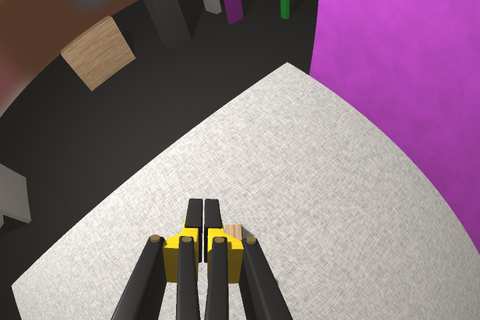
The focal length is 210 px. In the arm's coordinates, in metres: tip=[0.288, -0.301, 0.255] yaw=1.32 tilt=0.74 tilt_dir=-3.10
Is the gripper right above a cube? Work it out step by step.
Cube: pixel (235, 231)
Where the gripper would land, going straight down: (233, 238)
Gap right in the image ≈ 0.003 m
Gap up in the image ≈ 0.011 m
Image right, in the arm's axes = (cos(yaw), sin(yaw)) = (cos(1.32), sin(1.32)) = (0.248, 0.969)
Image up, in the arm's axes = (-sin(yaw), cos(yaw)) = (-0.969, 0.248)
Move = gap right × image right + gap up × image up = 0.003 × (0.248, 0.969) + 0.011 × (-0.969, 0.248) = (-0.010, 0.006) m
Goal = tip + move = (0.288, -0.301) + (-0.010, 0.006) = (0.278, -0.295) m
Distance to move = √((-0.010)² + 0.006²) = 0.012 m
Lined up (within 0.02 m)? 0.012 < 0.02, so yes
